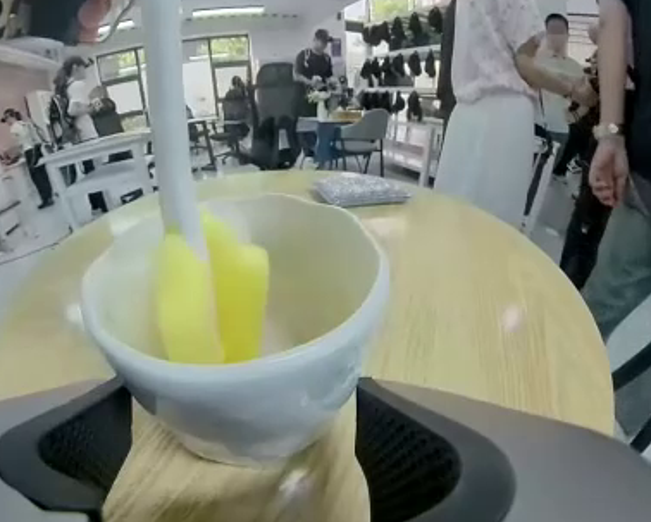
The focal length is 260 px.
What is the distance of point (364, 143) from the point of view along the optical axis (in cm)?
245.2

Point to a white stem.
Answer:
[161,68]

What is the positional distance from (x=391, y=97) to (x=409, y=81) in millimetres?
338

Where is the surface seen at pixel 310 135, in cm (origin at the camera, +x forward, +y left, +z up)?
(266.0, 10.9, 134.6)

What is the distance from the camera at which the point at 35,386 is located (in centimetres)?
9.2

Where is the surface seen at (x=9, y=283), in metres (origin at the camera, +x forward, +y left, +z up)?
(1.021, 2.275, -0.205)

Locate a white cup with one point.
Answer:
(248,400)

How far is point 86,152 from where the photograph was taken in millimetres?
885

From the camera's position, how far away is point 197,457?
0.097m

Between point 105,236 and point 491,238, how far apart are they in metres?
0.472

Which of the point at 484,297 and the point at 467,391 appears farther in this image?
the point at 484,297

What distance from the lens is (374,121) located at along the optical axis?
223.0 centimetres

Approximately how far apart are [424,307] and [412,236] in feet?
0.357

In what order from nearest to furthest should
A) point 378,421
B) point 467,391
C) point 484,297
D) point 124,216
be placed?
point 378,421 < point 467,391 < point 484,297 < point 124,216

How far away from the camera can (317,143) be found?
8.424 ft

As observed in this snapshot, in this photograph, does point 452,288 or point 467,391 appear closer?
point 467,391

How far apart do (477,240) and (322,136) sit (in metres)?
2.532

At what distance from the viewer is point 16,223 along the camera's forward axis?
65.58 inches

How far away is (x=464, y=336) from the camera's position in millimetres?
177
